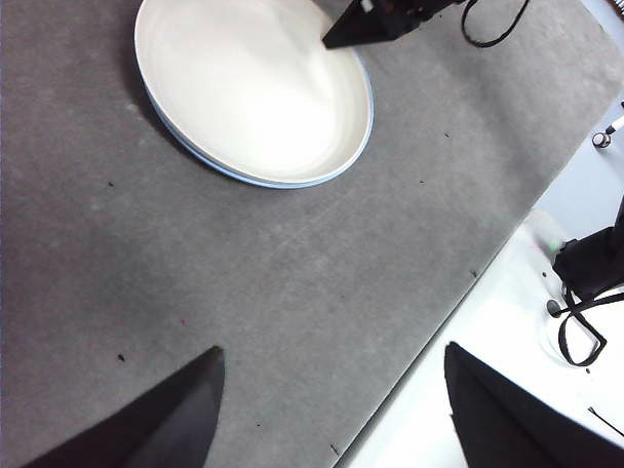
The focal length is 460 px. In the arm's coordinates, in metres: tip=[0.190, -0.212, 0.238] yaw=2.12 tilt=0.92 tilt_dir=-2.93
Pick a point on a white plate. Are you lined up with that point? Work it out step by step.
White plate: pixel (258, 91)
Spot straight below the gripper: (202, 439)
Error right in the picture ~ 0.009 m
Error up in the picture ~ 0.288 m
Picture right, in the arm's axes = (cos(yaw), sin(yaw)) = (cos(2.12), sin(2.12)) = (-0.522, 0.853)
Picture up, in the arm's axes = (-sin(yaw), cos(yaw)) = (-0.853, -0.522)
Move = error right * picture right + error up * picture up = 0.009 * (-0.522, 0.853) + 0.288 * (-0.853, -0.522) = (-0.250, -0.143) m
Target = tip + move = (0.190, -0.212) + (-0.250, -0.143) = (-0.060, -0.355) m
Distance to move = sqrt((-0.250)**2 + (-0.143)**2) = 0.288 m
Lined up (within 0.02 m)? 0.288 >= 0.02, so no
